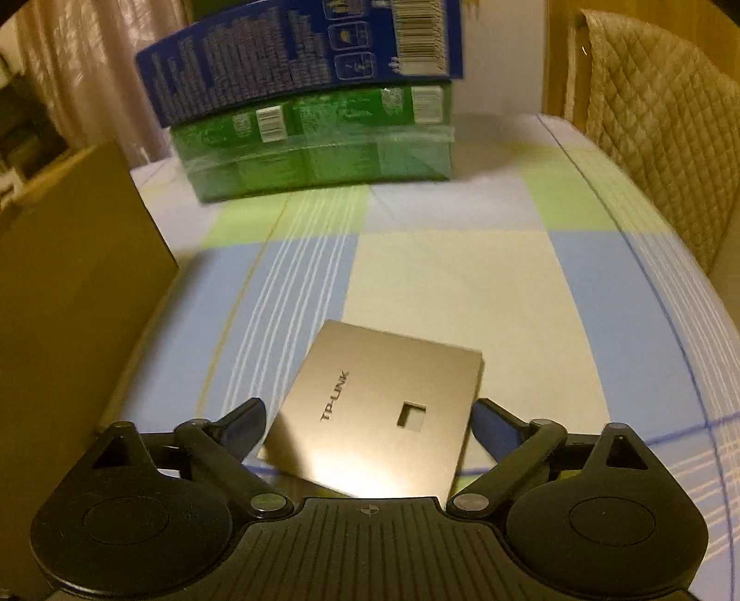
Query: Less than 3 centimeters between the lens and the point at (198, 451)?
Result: nope
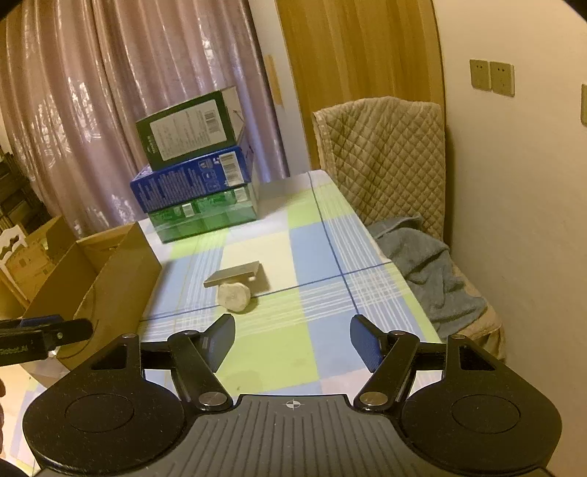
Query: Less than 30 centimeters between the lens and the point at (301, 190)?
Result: nope
